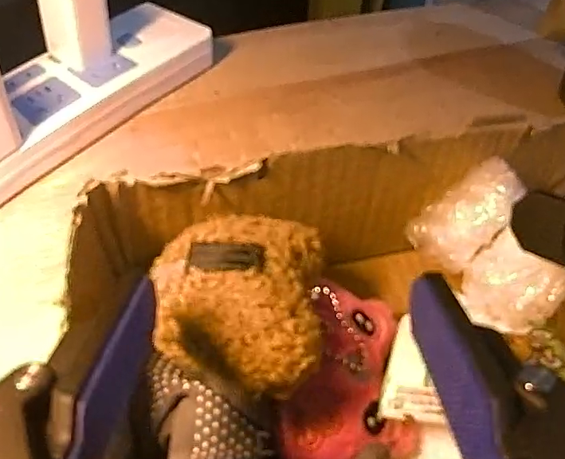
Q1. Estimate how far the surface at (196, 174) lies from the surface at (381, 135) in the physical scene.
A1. 0.154 meters

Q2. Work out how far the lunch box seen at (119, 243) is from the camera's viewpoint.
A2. Not found

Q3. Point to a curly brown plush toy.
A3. (243, 306)

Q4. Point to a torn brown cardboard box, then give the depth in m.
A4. (203, 194), 0.169 meters

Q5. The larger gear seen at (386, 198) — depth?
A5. Not in view

